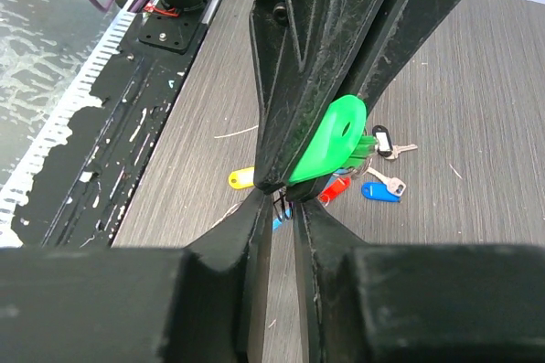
After turning the image 90 degrees clockwise, is the yellow-tagged key at pixel 240,179 above or below the blue-tagged key at pixel 375,191? Answer: above
In the camera's image, would moving the blue-tagged key at pixel 375,191 straight to the right head it toward the yellow-tagged key at pixel 240,179? Answer: no
